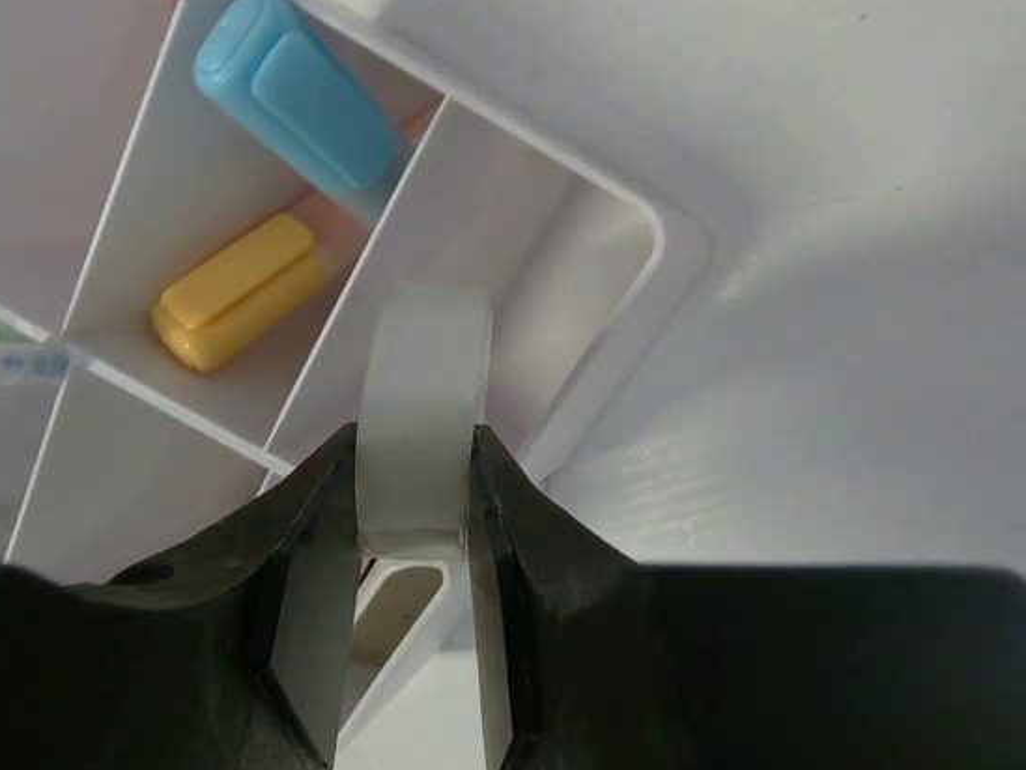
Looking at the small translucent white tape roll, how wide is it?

Something like 2.0 cm.

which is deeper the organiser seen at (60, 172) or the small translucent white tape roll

The organiser is deeper.

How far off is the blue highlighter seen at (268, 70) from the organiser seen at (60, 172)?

Looks like 8.8 cm.

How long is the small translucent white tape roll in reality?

close to 5.2 cm

